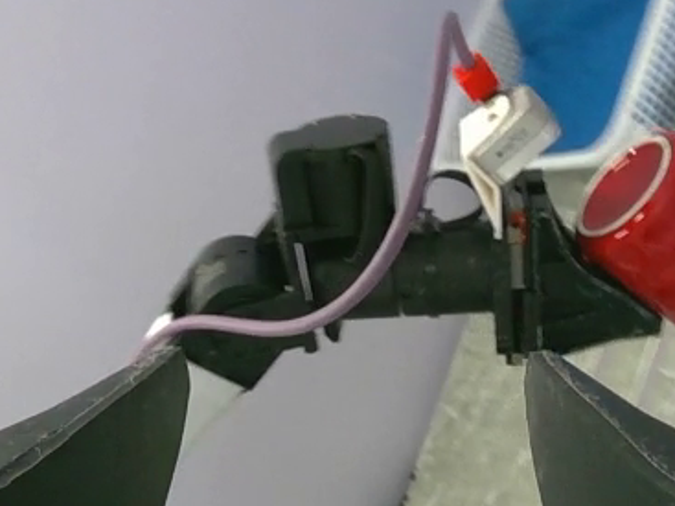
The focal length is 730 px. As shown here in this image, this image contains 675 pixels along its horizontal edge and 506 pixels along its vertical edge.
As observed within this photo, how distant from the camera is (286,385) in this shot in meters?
0.899

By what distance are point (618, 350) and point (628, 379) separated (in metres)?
0.034

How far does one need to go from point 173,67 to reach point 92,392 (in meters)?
0.759

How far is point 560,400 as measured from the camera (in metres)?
0.117

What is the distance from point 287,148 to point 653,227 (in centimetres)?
19.6

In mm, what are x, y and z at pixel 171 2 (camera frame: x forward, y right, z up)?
(820, -183, 278)

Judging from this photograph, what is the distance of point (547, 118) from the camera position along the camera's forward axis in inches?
14.45

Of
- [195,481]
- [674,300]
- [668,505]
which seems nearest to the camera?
[668,505]

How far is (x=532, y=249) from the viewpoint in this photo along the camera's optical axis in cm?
39.7

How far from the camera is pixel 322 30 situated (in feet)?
2.887

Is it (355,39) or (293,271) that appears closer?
(293,271)

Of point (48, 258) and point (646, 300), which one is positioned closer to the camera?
point (646, 300)

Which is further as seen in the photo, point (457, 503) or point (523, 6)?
point (523, 6)

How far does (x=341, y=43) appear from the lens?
0.890 metres

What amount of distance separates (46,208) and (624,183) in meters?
0.616

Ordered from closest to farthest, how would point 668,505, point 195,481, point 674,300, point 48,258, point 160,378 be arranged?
point 668,505 < point 160,378 < point 674,300 < point 48,258 < point 195,481

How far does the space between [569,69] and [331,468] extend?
573 mm

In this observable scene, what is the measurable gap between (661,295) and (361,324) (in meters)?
0.561

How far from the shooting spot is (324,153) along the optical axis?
389mm

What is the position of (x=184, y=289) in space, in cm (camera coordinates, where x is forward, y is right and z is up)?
(44.7, -9.3, -2.3)

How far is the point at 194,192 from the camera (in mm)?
844

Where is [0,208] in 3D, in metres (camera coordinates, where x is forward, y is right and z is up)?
(0.777, -0.352, 0.046)

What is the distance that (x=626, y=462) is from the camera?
0.085m
